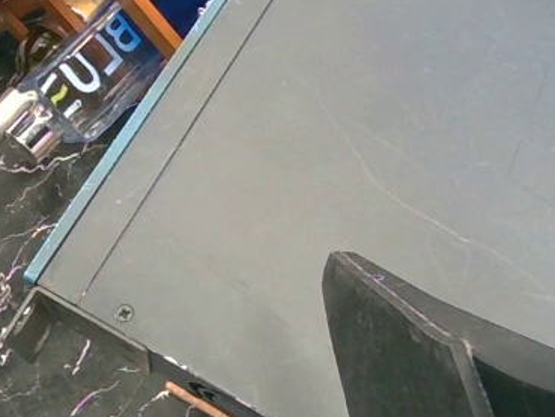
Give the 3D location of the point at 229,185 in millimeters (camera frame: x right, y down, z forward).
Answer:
(-17, -8, 221)

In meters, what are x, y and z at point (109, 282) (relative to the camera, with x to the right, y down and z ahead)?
(-0.053, 0.023, 0.202)

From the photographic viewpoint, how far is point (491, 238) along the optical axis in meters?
0.227

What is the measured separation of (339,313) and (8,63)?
1.975 feet

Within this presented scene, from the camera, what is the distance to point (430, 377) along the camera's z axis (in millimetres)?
98

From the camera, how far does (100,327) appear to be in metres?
0.197

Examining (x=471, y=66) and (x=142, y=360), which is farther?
(x=471, y=66)

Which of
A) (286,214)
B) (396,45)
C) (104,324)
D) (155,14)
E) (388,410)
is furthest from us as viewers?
(155,14)

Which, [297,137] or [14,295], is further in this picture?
[14,295]

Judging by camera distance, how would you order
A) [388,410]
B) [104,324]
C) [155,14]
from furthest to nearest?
1. [155,14]
2. [104,324]
3. [388,410]

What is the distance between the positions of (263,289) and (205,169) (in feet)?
0.150

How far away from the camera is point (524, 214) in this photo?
233 mm

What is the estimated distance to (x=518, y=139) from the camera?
245 millimetres

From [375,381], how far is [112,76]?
432 mm

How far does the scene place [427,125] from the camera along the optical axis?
0.242 m

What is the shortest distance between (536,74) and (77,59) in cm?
33.3

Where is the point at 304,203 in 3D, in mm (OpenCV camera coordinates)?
(8, -2, 223)

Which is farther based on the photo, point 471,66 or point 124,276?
point 471,66

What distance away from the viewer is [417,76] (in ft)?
0.822

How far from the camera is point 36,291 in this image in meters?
0.198

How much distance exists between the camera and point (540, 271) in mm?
225

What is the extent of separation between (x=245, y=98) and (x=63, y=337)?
0.358 m

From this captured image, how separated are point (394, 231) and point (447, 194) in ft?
0.077
